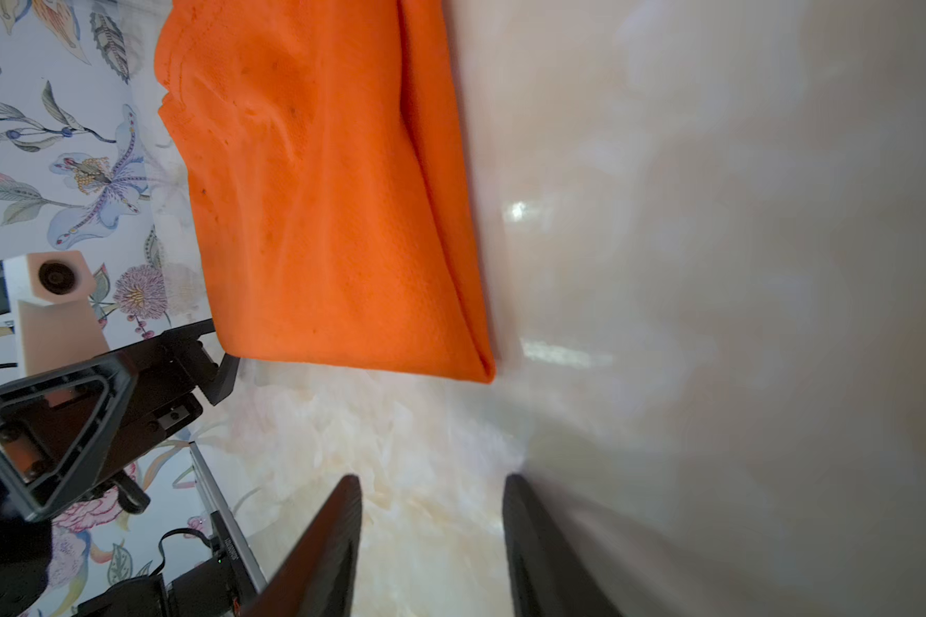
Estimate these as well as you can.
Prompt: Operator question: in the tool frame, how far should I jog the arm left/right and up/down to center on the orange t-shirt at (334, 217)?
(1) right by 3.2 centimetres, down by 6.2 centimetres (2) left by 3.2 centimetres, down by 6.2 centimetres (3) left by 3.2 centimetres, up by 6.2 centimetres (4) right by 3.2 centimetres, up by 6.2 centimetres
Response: 3

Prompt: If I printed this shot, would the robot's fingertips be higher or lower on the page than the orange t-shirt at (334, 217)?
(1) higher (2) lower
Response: 2

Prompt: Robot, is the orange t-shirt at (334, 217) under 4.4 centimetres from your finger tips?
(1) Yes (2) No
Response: 2

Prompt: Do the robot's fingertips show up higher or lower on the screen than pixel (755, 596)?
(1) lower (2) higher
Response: 2

